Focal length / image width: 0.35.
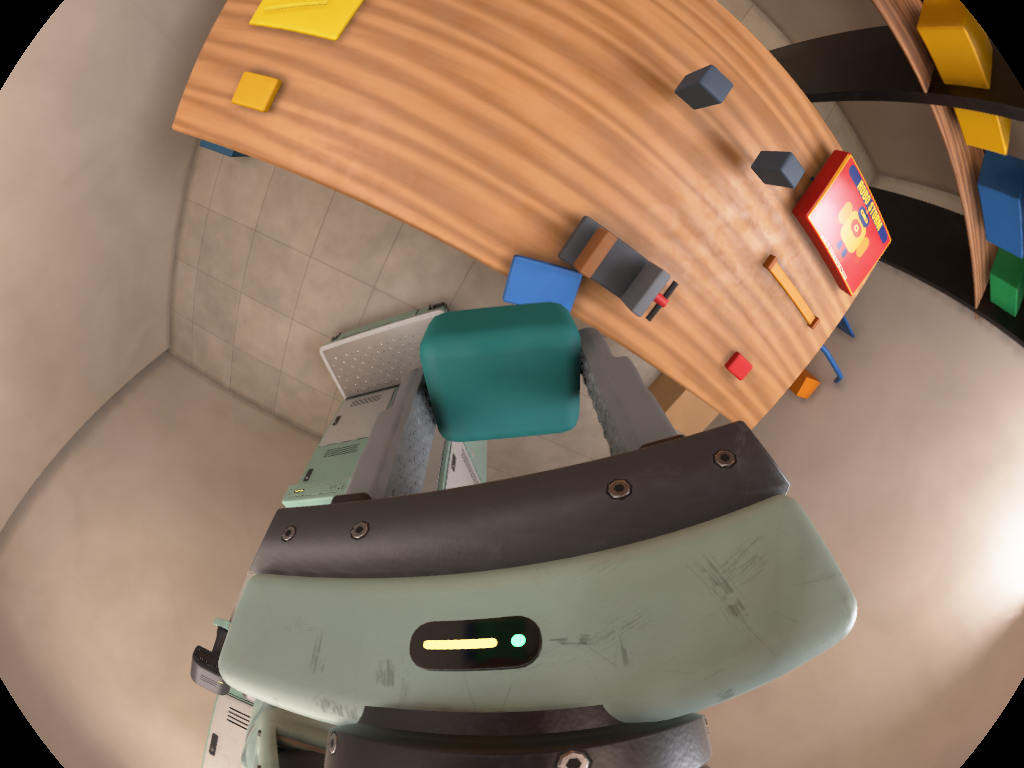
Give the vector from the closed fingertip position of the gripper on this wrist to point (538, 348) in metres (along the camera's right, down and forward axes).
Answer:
(0.013, -0.005, -0.031)

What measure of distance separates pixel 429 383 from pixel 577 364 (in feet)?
0.181

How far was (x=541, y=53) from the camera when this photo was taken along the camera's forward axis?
410 mm

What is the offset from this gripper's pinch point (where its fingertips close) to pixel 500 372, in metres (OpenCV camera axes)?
(0.000, 0.003, -0.027)

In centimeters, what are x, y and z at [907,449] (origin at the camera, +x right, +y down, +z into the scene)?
(144.9, 24.0, 69.9)

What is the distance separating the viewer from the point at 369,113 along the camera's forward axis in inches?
17.82

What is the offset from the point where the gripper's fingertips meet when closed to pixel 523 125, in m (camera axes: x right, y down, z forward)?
(0.023, -0.424, 0.332)

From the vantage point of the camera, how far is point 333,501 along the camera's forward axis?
85 mm

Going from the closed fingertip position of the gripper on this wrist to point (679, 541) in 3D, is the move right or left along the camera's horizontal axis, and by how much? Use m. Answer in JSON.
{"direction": "right", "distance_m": 0.028}

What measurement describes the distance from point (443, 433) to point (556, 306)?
68 mm

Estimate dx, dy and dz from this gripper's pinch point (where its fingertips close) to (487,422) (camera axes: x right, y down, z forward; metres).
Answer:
(-0.006, 0.022, -0.015)

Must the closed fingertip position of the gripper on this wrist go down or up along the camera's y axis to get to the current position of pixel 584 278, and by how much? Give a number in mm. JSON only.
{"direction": "up", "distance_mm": 190}

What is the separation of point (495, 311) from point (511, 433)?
4.9cm

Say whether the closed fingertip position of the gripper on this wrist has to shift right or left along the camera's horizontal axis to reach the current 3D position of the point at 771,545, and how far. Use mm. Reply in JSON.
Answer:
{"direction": "right", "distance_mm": 42}

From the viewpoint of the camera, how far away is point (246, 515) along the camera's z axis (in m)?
1.194

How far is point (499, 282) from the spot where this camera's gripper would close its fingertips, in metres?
1.286

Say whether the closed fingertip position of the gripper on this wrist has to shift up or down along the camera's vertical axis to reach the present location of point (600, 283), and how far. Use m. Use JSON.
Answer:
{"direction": "up", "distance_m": 0.173}

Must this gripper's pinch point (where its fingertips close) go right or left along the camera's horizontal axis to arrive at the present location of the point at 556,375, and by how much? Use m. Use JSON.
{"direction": "right", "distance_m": 0.020}

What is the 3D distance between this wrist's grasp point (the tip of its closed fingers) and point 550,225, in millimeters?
514

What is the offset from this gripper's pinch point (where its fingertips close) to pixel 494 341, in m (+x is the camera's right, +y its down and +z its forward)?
(-0.002, -0.008, -0.031)
